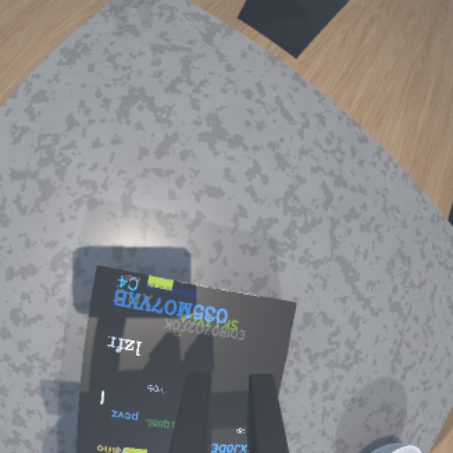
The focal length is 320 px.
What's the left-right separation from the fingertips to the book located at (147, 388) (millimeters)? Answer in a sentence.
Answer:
The sideways correction needed to align the end effector with the book located at (147, 388) is 58 mm left.
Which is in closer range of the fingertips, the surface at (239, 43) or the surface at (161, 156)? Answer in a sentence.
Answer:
Of the surface at (239, 43) and the surface at (161, 156), the one with less distance to the fingertips is the surface at (161, 156).
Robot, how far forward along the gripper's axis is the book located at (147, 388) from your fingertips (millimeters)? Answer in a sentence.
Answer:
The axial distance from the jaws to the book located at (147, 388) is 86 mm.
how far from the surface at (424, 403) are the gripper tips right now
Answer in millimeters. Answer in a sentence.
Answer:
The distance from the fingertips to the surface at (424, 403) is 345 mm.
